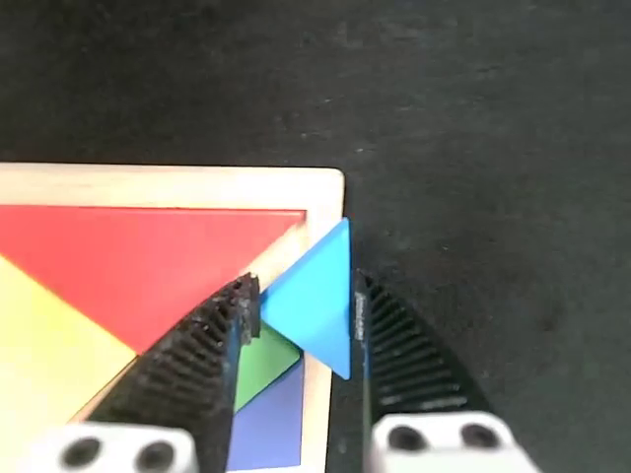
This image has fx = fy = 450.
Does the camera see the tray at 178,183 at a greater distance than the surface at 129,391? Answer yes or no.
yes
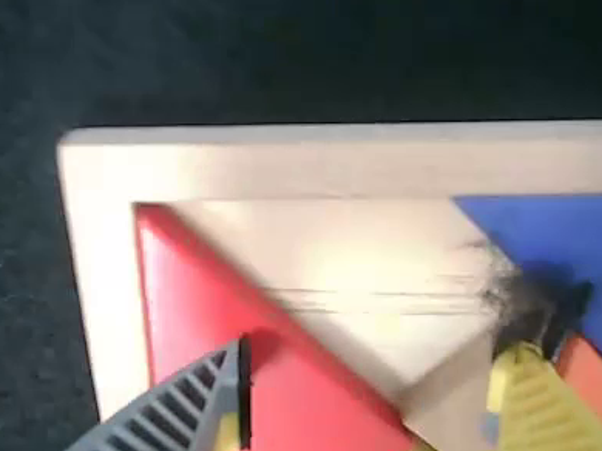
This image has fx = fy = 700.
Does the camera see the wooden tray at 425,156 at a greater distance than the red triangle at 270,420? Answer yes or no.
no
